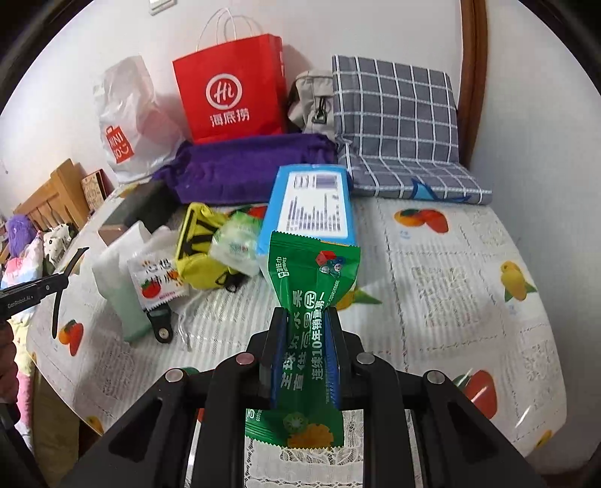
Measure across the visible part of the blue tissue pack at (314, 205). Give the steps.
True size ~ 8.8 cm
Edge pixels: (266, 212), (350, 201)
Apparent size = sqrt((350 - 266)**2 + (212 - 201)**2) = 85 px
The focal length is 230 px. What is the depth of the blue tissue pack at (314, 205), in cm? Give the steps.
Depth = focal length * true size / apparent size = 230 * 8.8 / 85 = 23.8 cm
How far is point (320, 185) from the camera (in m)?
0.26
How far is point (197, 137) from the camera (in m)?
0.47
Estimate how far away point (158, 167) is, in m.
0.46
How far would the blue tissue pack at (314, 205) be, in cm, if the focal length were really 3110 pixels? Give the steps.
Depth = focal length * true size / apparent size = 3110 * 8.8 / 85 = 322.0 cm
